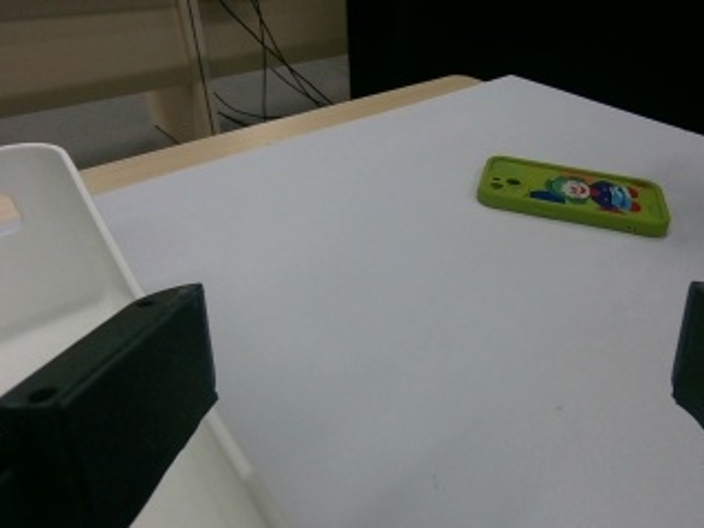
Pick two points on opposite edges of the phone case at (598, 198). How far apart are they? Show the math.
Actual size ≈ 15.2 cm
Edges: (482, 177), (668, 212)
Size in the image = √((668 - 482)² + (212 - 177)²) = 189 px
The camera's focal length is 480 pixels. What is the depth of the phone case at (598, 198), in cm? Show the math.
Distance from the camera = focal length · actual size / size in the image = 480 · 15.2 / 189 = 38.6 cm
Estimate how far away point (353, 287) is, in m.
0.306
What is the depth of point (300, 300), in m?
0.293
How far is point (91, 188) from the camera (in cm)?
41.5
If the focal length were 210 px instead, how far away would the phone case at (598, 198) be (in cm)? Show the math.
Distance from the camera = focal length · actual size / size in the image = 210 · 15.2 / 189 = 16.9 cm
